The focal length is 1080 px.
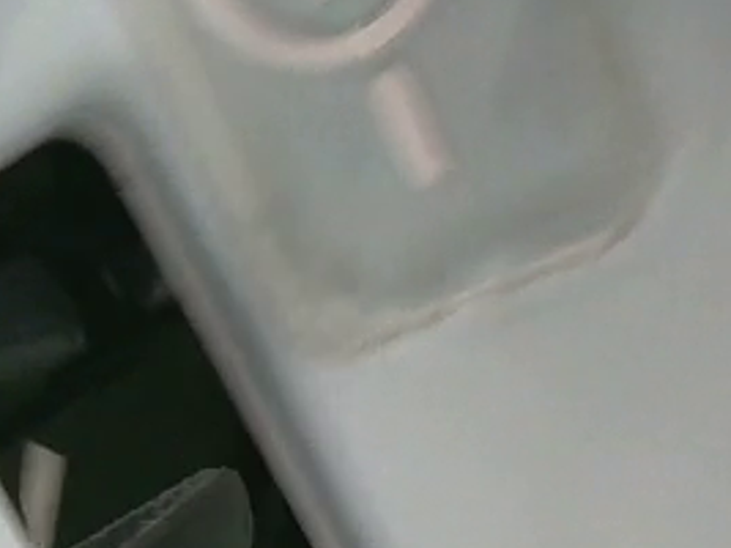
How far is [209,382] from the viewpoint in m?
0.224

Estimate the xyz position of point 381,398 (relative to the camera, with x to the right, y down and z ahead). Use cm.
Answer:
(0.3, 2.4, 21.1)

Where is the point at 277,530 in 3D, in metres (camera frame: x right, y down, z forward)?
(-0.018, 0.053, 0.223)

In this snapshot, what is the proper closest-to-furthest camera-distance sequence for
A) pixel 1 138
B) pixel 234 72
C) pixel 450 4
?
pixel 450 4 → pixel 234 72 → pixel 1 138

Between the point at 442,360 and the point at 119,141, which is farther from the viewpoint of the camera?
the point at 119,141

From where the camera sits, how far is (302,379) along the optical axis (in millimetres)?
217

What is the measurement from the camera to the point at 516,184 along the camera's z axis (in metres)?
0.192

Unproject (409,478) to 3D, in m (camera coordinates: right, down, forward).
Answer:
(0.008, 0.040, 0.211)

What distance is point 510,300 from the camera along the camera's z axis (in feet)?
0.643

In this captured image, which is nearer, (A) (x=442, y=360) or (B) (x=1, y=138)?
(A) (x=442, y=360)

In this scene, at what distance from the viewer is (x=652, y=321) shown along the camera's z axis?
0.186 m

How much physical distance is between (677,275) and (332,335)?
0.224 feet

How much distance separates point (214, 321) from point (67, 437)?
46mm

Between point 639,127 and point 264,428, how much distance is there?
0.317ft

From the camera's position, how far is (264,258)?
216 millimetres

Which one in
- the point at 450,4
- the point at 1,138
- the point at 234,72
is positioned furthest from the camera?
the point at 1,138

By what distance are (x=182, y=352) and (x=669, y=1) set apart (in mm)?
117

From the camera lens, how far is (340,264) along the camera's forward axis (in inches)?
8.23

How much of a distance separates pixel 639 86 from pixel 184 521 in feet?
0.344

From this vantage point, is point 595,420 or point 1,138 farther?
point 1,138

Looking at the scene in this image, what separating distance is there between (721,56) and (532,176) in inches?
1.49

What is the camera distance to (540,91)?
0.187 metres

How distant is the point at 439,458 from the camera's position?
0.682ft
